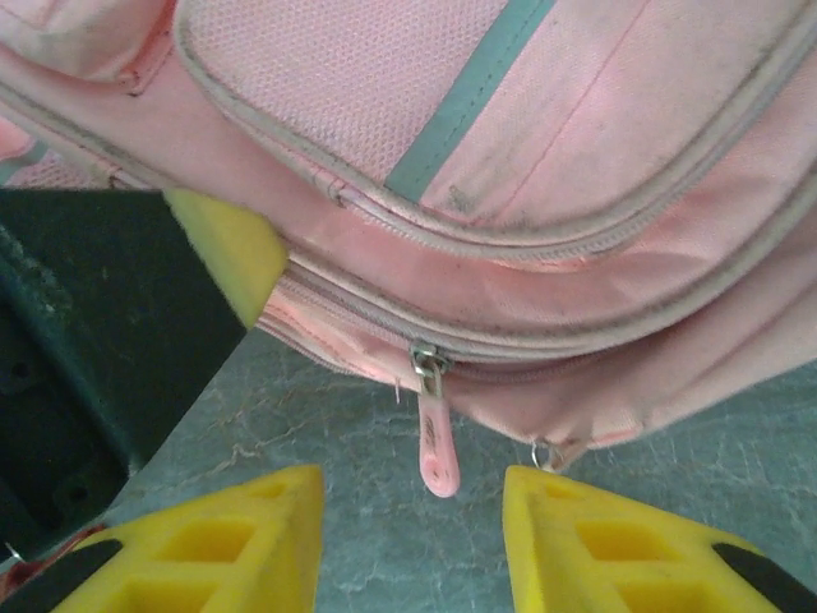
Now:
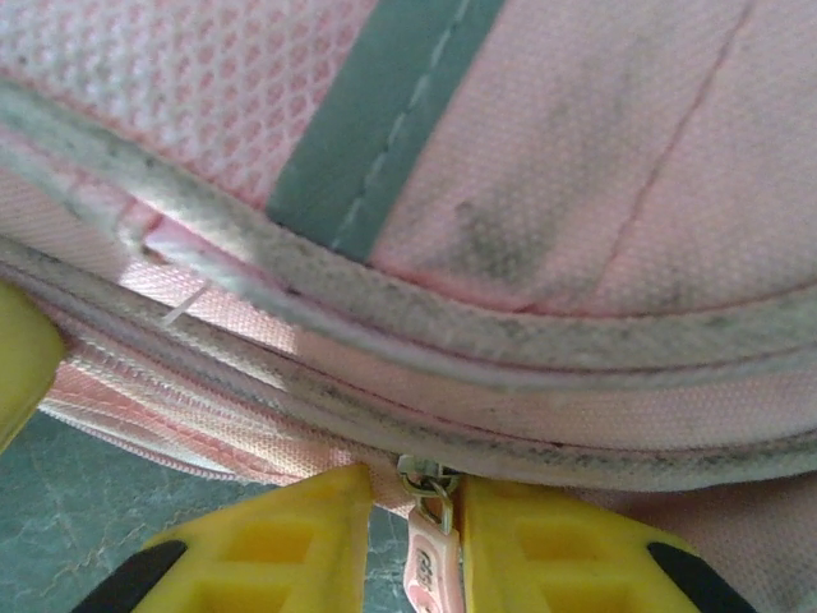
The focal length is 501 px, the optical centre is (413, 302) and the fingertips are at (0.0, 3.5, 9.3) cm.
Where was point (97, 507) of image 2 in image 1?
[240, 386]
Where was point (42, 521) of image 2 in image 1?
[204, 394]
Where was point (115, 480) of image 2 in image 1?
[252, 371]
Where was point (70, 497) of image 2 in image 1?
[223, 379]
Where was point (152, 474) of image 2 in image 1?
[276, 368]
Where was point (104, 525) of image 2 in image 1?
[243, 397]
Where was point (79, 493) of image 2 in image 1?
[229, 377]
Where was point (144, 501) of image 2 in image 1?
[270, 383]
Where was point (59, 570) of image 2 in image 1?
[211, 424]
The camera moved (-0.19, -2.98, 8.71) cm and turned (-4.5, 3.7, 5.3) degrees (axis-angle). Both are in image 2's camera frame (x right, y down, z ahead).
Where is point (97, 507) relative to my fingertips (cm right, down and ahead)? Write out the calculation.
Same point in image 1: (240, 386)
Lens distortion: small
With the camera's turn undone = (240, 386) rotated by (4.5, -3.7, -5.3) degrees = (212, 365)
Shift in y = 365 - 507 = -142 px
Pixels from centre = 365 - 302 = 63 px
Depth = (focal length * move down - pixels from centre * move ahead) / shift = (501 * (-2.98) - 63 * 8.71) / (-142) = (-1492.98 - 548.73) / (-142) = -2041.71 / (-142) = 14.4 cm
Right of the camera ≈ -9.2 cm
Down from the camera ≈ 6.0 cm
From the fingertips = (right, down, depth) - fingertips = (-9.2, 6.0, 14.4) - (0.0, 3.5, 9.3) = (-9.2, 2.5, 5.1) cm
Would closing now pinch that exact spot? no
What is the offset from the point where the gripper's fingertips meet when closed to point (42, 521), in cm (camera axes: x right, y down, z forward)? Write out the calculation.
Same point in image 1: (204, 394)
Lens distortion: small
With the camera's turn undone = (204, 394) rotated by (4.5, -3.7, -5.3) degrees = (176, 377)
Shift in y = 377 - 521 = -144 px
Pixels from centre = 377 - 302 = 75 px
Depth = (focal length * move down - pixels from centre * move ahead) / shift = (501 * (-2.98) - 75 * 8.71) / (-144) = (-1492.98 - 653.25) / (-144) = -2146.23 / (-144) = 14.9 cm
Right of the camera ≈ -11.2 cm
Down from the camera ≈ 6.6 cm
From the fingertips = (right, down, depth) - fingertips = (-11.2, 6.6, 14.9) - (0.0, 3.5, 9.3) = (-11.2, 3.1, 5.6) cm
Would closing now pinch that exact spot? no
